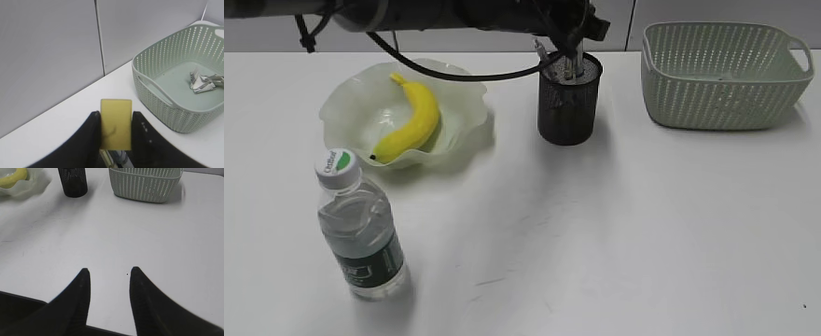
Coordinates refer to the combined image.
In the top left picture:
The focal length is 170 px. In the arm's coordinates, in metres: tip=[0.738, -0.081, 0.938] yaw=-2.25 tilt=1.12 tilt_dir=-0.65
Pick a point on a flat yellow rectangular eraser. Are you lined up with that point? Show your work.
Flat yellow rectangular eraser: at (116, 124)
Where the gripper would land if it went straight down: (115, 128)
Error right in the picture ≈ 0.000 m
Error up in the picture ≈ -0.001 m
Picture right, in the arm's axes = (cos(yaw), sin(yaw)) = (cos(-2.25), sin(-2.25)) = (-0.628, -0.778)
Picture up, in the arm's axes = (-sin(yaw), cos(yaw)) = (0.778, -0.628)
Move = error right × picture right + error up × picture up = 0.000 × (-0.628, -0.778) + (-0.001) × (0.778, -0.628) = (-0.001, 0.001) m
Goal = tip + move = (0.738, -0.081) + (-0.001, 0.001) = (0.737, -0.080) m
Length of the move = √((-0.001)² + 0.001²) = 0.001 m
Lined up (within 0.02 m)? 0.001 < 0.02, so yes
